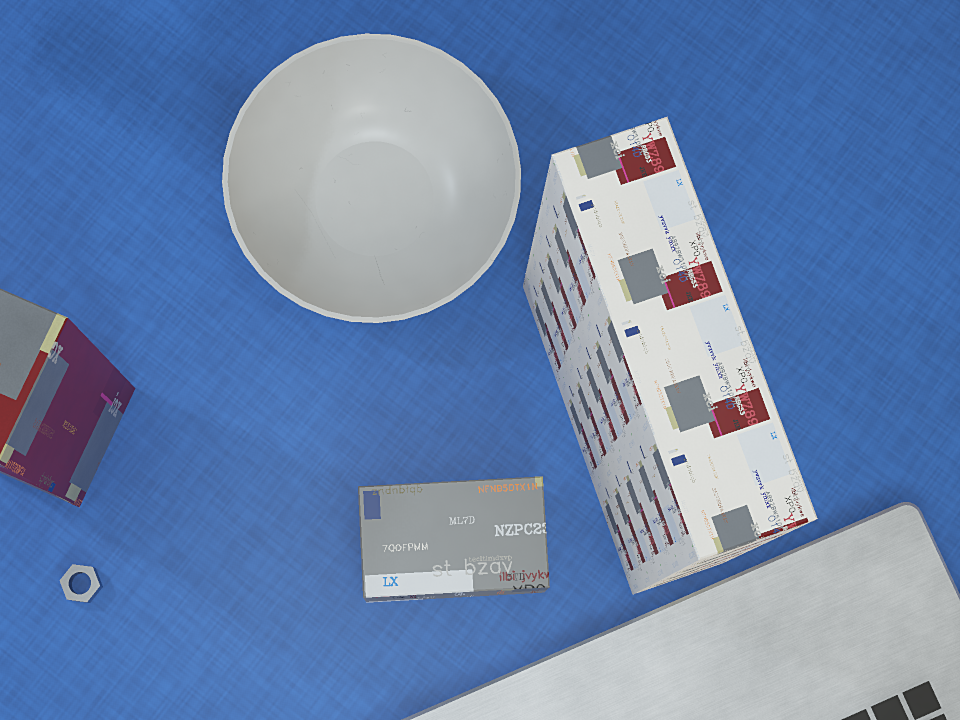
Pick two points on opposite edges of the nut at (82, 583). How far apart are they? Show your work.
True size ~ 2.3 cm
Edge pixels: (60, 581), (102, 586)
Size in pixels = sqrt((102 - 60)**2 + (586 - 581)**2) = 42 px
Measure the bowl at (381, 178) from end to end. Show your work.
True size ~ 16.2 cm
Edge pixels: (222, 178), (520, 178)
Size in pixels = 520 - 222 = 298 px
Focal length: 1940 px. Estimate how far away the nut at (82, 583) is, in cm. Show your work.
Depth = focal length * true size / size in pixels = 1940 * 2.3 / 42 = 106.2 cm
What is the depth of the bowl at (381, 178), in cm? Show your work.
Depth = focal length * true size / size in pixels = 1940 * 16.2 / 298 = 105.5 cm
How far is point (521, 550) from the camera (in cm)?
102.0
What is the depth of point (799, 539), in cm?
107.9
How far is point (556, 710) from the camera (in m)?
1.048
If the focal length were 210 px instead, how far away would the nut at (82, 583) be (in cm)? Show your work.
Depth = focal length * true size / size in pixels = 210 * 2.3 / 42 = 11.5 cm
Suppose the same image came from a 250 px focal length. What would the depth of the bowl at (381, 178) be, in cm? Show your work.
Depth = focal length * true size / size in pixels = 250 * 16.2 / 298 = 13.6 cm
